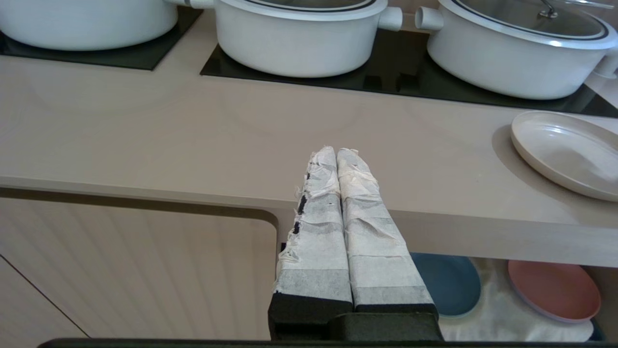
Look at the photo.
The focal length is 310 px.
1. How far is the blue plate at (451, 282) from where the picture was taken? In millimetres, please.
777 millimetres.
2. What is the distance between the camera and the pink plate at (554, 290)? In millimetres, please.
774 millimetres.
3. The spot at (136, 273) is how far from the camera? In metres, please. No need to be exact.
0.47 metres.
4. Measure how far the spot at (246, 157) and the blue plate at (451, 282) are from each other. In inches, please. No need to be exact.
25 inches.
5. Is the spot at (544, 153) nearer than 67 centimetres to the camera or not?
Yes.
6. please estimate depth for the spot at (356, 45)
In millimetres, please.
560 millimetres.
